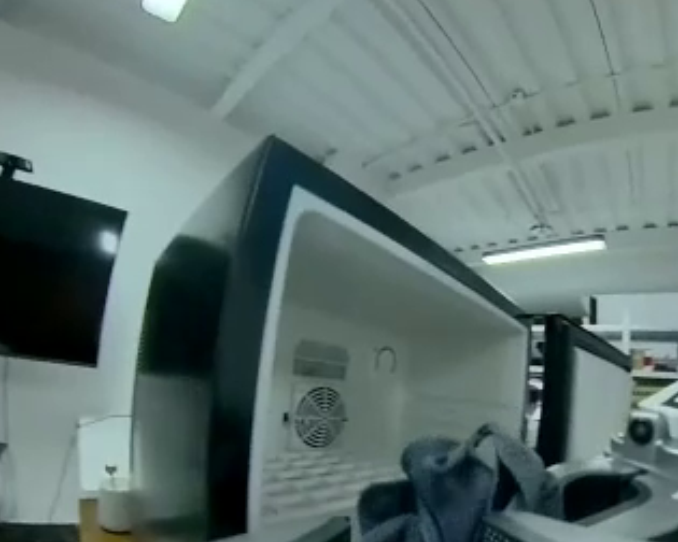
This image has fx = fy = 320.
(1) Not the pixel distance, the real one: how far is pixel column 222, row 457 from pixel column 138, row 190 in cm?
Solution: 220.3
(2) Not the pixel distance, the real one: how far is pixel column 263, row 332 from pixel column 571, row 424 in cm?
Solution: 42.4
(3) Not the pixel distance, the real one: how far is pixel column 504, row 304 from pixel column 547, row 112 in cm?
Solution: 215.5
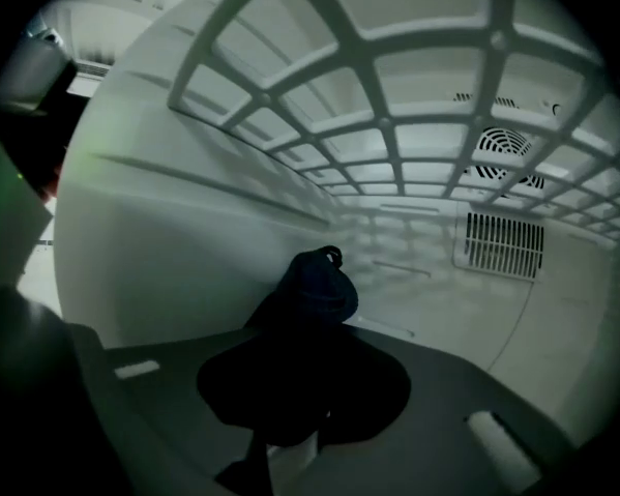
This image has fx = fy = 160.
(4) Not the pixel distance, the real one: how far is pixel column 450, row 293 from pixel column 238, row 245 in cm?
Solution: 17.6
(5) Not the pixel distance, the real one: how far is pixel column 323, row 235 from pixel column 356, row 176 in cm?
Solution: 6.7
(6) Not the pixel distance, the real one: how far is pixel column 296, row 130 from pixel column 425, row 319 in cm?
Solution: 17.8
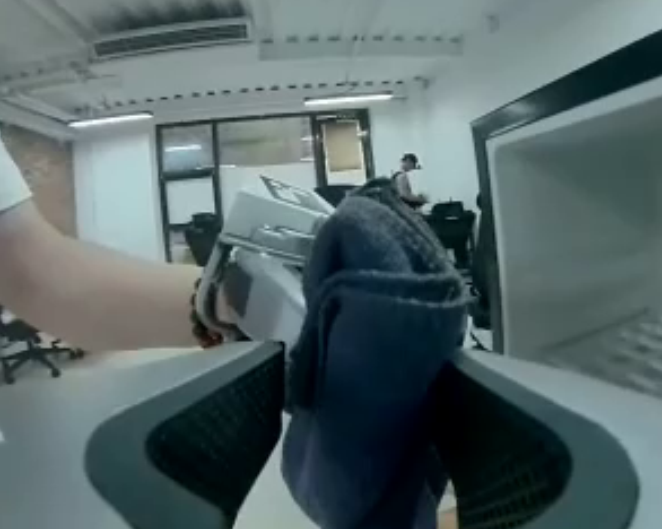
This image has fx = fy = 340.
(7) Not the pixel distance, the real one: how far is pixel column 396, row 73 from pixel column 236, row 23 in cm?
Solution: 234.2
(8) Not the pixel distance, the real one: how far is pixel column 288, row 143 from pixel column 629, row 353 in cm?
Solution: 444.9
(9) Not the pixel distance, the real one: how far is pixel column 57, row 159 from pixel column 584, row 55 in cm?
Solution: 607.4
